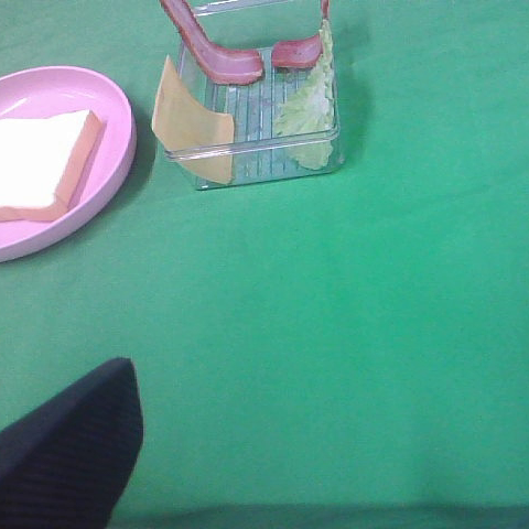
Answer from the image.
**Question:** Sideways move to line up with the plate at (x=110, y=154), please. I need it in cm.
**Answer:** That's 18.8 centimetres left.

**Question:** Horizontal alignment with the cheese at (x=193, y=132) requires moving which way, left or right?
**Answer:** Easy: left.

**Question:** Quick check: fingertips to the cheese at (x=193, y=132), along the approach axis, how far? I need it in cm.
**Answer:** Close to 34.7 centimetres.

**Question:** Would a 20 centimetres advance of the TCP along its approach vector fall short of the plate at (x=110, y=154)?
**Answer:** Yes

